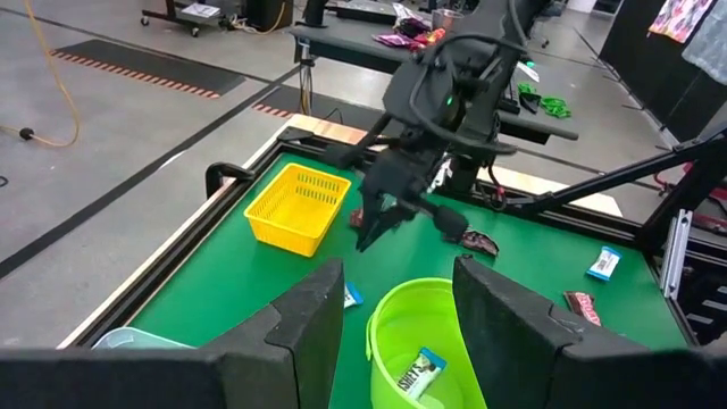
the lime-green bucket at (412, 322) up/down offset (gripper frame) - down: 208 mm
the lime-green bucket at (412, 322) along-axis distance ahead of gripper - 251 mm
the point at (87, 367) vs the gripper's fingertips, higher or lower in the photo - lower
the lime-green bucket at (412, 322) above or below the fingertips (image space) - below
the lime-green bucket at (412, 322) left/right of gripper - right
